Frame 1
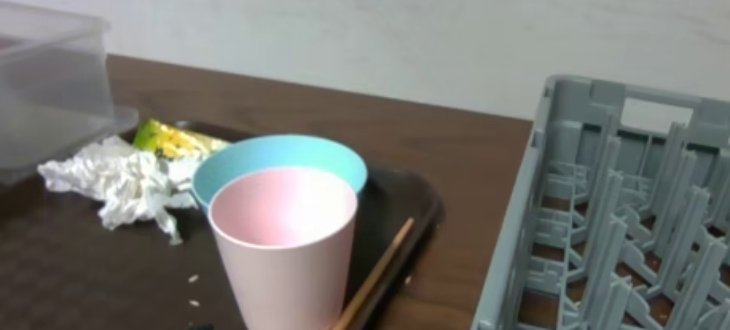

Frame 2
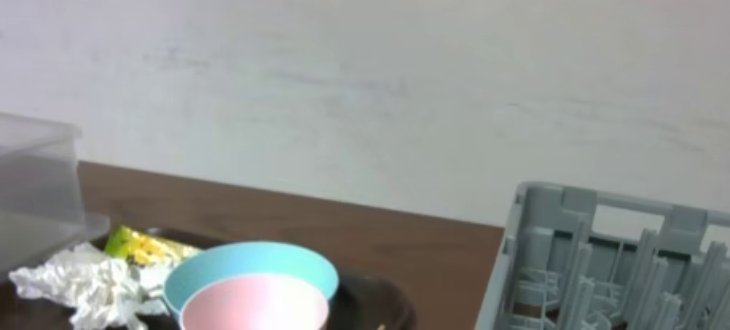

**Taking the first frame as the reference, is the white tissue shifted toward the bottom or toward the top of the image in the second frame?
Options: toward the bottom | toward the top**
toward the bottom

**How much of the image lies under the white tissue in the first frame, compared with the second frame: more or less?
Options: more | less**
more

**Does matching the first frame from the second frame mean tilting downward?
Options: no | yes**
yes

